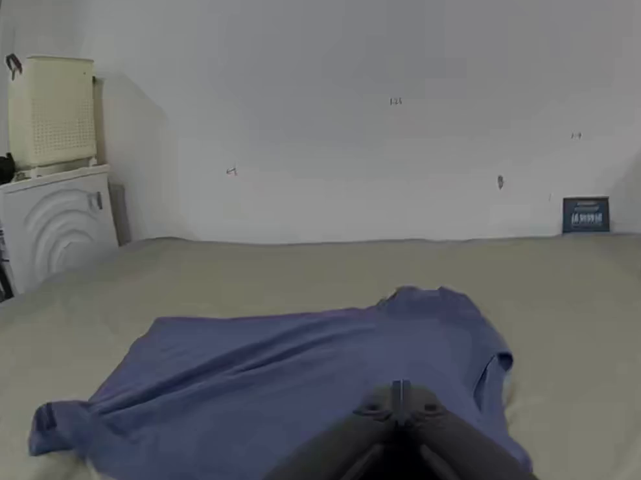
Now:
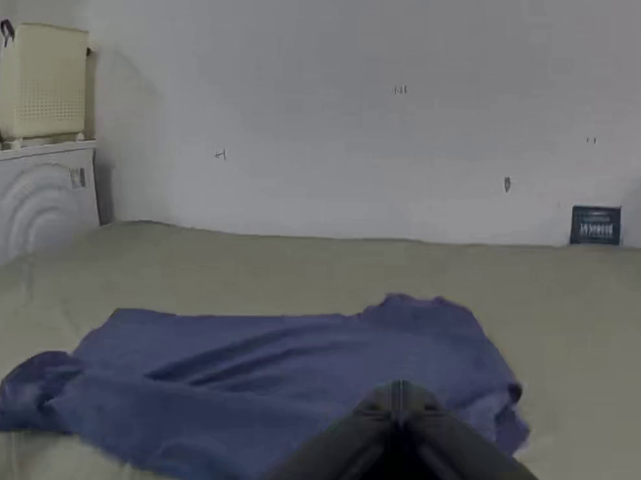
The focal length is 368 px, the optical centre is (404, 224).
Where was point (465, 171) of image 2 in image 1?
[460, 172]
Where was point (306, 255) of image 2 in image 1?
[320, 259]
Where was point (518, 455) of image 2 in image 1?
[511, 409]
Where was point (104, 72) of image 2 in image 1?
[111, 98]
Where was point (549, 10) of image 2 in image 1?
[530, 16]
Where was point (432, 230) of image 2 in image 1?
[433, 228]
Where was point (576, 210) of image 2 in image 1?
[566, 202]
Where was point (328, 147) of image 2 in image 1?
[331, 158]
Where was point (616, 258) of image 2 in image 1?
[605, 243]
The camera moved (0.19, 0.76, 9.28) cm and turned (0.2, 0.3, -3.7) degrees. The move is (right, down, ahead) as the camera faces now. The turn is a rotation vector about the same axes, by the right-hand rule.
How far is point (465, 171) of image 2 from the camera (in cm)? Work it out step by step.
In image 1: (460, 172)
Lens distortion: small
With the camera's turn undone = (460, 172) rotated by (-0.2, -0.3, 3.7) degrees = (461, 177)
Disparity in y = 177 − 171 = 6 px, too small to triangulate
Estimated depth ≈ 111.8 cm
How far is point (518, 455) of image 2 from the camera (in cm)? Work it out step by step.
In image 1: (511, 409)
Lens distortion: too large to triangulate
Estimated depth ≈ 29.9 cm
